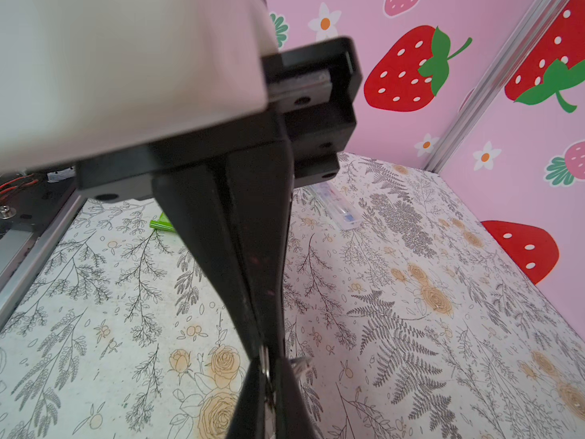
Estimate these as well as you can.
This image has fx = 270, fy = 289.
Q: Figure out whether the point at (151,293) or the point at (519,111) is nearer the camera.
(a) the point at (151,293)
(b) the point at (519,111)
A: a
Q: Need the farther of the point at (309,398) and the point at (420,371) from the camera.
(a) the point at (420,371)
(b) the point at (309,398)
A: a
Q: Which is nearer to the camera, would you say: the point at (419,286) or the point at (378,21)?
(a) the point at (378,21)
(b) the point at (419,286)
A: b
